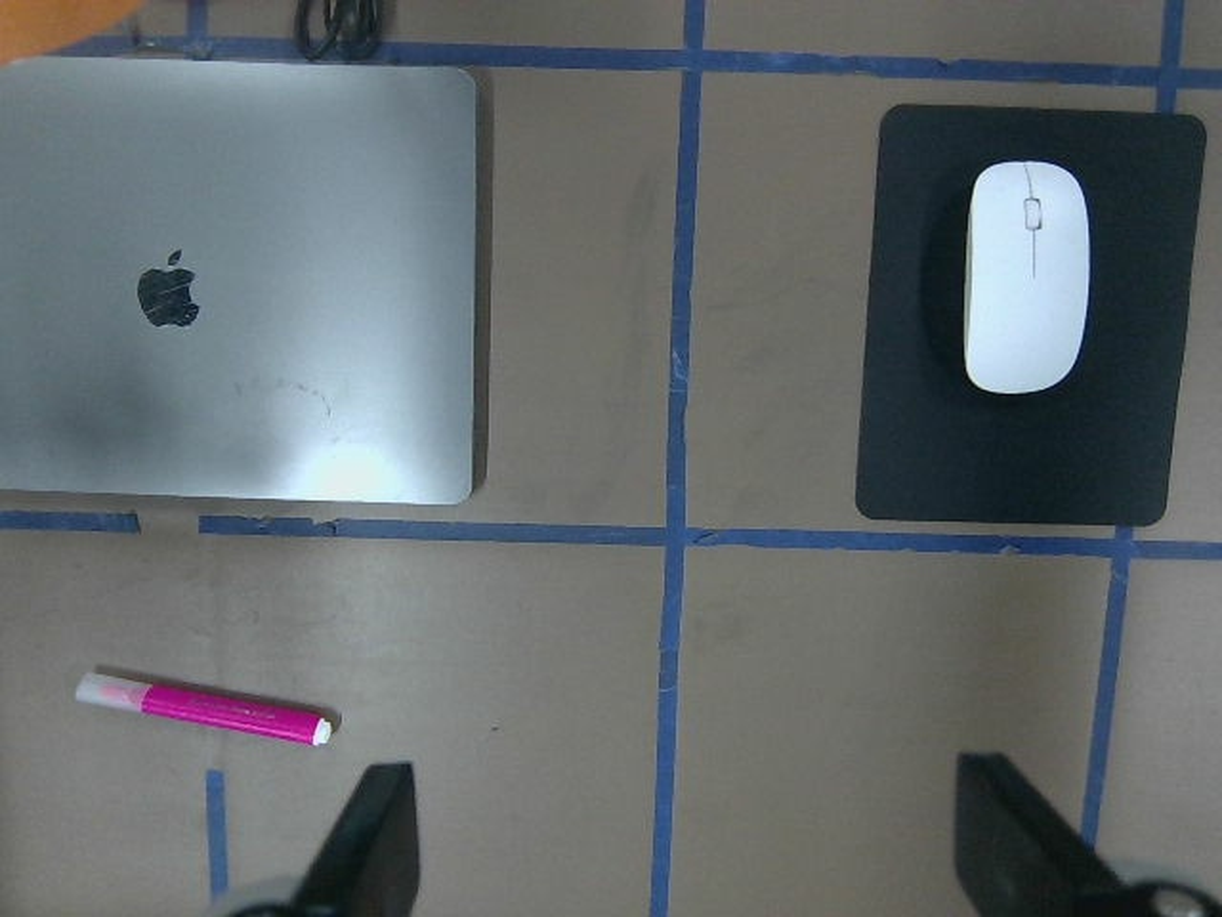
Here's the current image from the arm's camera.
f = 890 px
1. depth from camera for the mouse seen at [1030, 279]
42.0 cm
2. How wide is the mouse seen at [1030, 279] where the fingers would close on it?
5.9 cm
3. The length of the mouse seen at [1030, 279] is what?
11.0 cm
